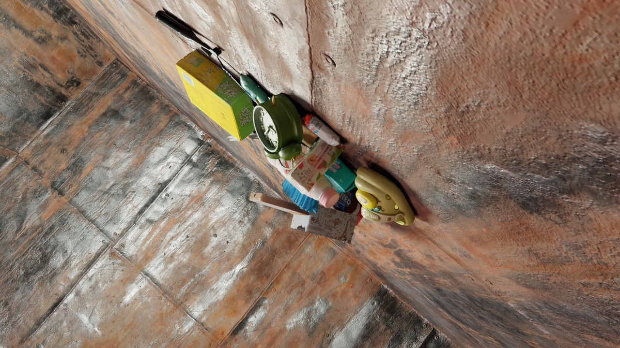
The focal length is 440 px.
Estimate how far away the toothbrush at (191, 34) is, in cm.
99.0
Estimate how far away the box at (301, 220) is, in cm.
116.5
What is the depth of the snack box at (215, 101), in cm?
115.3
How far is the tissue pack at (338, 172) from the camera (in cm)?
100.8
